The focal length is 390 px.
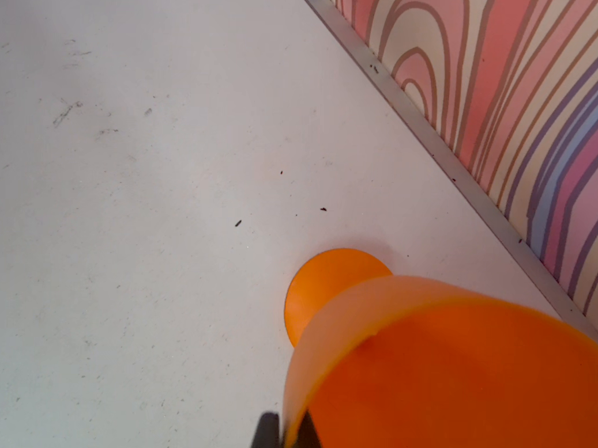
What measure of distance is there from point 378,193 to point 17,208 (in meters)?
0.243

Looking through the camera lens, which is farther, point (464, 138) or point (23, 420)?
point (464, 138)

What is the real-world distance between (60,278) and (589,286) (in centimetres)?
40.1

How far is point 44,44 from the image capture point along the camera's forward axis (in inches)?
9.90

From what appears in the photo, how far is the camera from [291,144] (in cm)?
29.0

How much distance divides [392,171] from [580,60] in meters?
0.133

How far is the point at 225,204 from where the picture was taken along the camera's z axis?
263mm

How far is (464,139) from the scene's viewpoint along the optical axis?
34.3 centimetres

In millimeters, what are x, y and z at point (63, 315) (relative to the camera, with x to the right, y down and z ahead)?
(-137, 50, 219)

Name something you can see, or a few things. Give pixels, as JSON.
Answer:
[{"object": "orange wine glass", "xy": [466, 406]}]

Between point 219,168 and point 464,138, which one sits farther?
point 464,138

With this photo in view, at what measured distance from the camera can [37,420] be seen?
20.5 centimetres

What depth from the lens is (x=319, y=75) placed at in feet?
1.024

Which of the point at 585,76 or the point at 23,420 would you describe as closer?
the point at 23,420

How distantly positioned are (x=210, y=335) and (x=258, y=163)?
0.115 m

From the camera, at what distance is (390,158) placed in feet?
1.028

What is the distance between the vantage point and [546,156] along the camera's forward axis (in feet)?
0.994

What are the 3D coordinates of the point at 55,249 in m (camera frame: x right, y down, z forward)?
(-0.147, 0.014, 0.226)
